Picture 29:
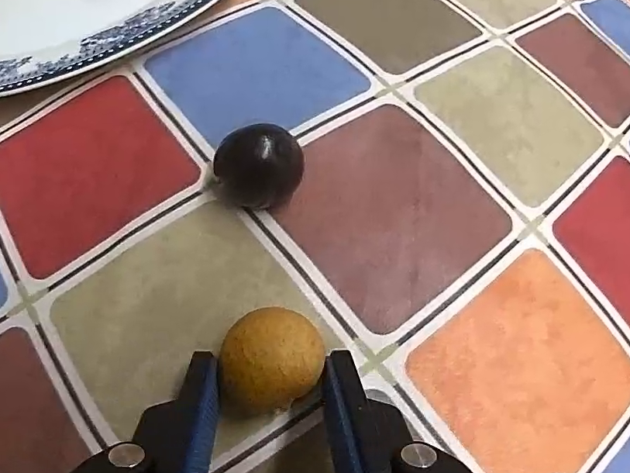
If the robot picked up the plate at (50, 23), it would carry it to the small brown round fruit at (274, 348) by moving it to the right in the frame.
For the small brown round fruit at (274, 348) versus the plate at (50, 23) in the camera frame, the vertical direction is down.
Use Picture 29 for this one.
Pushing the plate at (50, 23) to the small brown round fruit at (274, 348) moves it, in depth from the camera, closer
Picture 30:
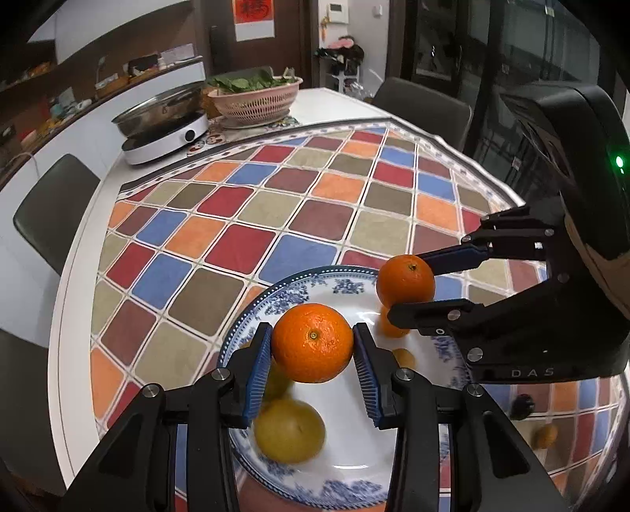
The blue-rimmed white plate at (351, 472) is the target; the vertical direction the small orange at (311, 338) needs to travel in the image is down.
